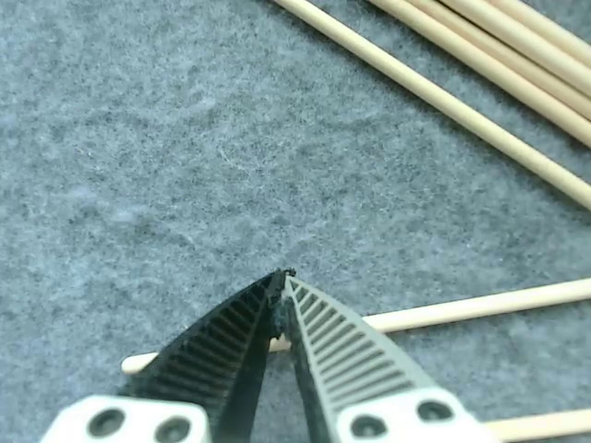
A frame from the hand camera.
1. Of the two, the spot at (18, 45) and the spot at (491, 405), which one is farther back?
The spot at (18, 45)
2. What's the distance from my viewpoint to the spot at (420, 153)?
132 mm
3. What's the z-distance of the spot at (199, 225) from the camera?
138 mm
4. What's the camera's distance to the spot at (386, 18)?
138 mm
5. 300 mm: is the spot at (344, 31) farther than that from the camera? True or false?
False
